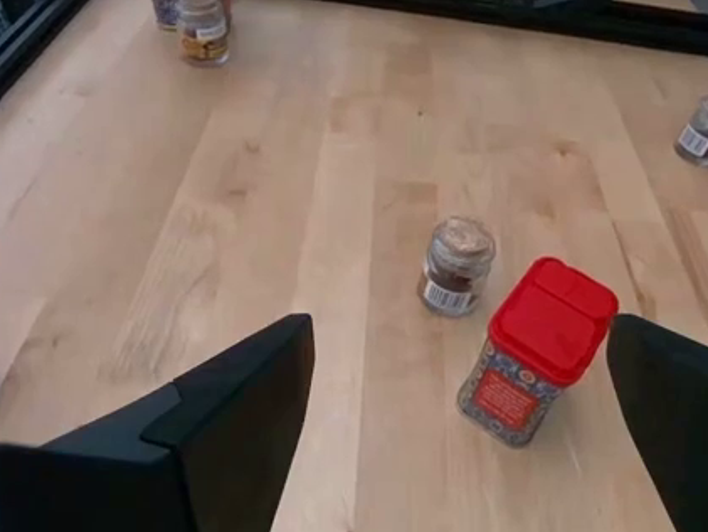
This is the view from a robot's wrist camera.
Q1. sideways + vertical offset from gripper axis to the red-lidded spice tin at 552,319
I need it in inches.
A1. right: 2.2 inches, down: 2.4 inches

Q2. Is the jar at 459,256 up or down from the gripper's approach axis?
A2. down

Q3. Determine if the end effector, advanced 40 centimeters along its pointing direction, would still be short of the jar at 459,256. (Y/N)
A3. N

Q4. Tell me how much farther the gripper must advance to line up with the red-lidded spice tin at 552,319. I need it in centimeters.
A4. ~13.4 centimeters

